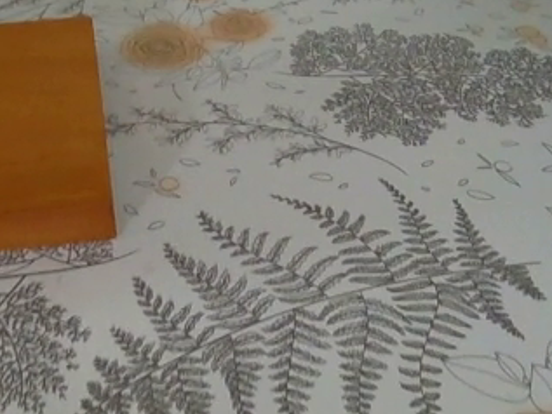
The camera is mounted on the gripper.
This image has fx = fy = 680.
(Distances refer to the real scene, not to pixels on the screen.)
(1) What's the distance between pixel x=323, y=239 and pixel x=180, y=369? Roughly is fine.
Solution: Somewhere around 7 cm.
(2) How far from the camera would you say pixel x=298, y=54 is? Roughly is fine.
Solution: Close to 33 cm.
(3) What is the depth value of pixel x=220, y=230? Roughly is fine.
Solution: 25 cm.
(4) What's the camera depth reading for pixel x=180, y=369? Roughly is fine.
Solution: Somewhere near 20 cm.
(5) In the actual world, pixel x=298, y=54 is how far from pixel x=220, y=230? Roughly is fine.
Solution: My estimate is 12 cm.
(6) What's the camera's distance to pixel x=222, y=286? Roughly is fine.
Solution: Pixel x=222, y=286 sits about 23 cm away.
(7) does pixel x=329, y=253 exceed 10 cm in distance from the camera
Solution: Yes.
